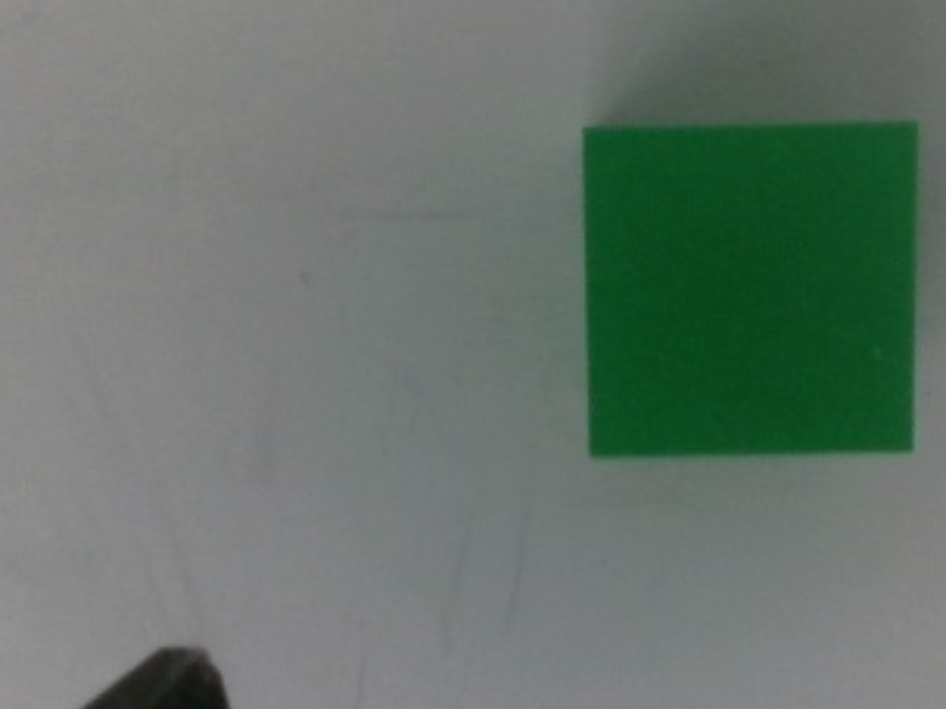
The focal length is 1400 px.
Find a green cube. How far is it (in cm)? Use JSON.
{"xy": [748, 219], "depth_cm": 20.0}
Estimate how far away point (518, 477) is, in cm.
25.5
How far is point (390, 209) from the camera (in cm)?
24.9
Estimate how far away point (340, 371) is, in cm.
25.3
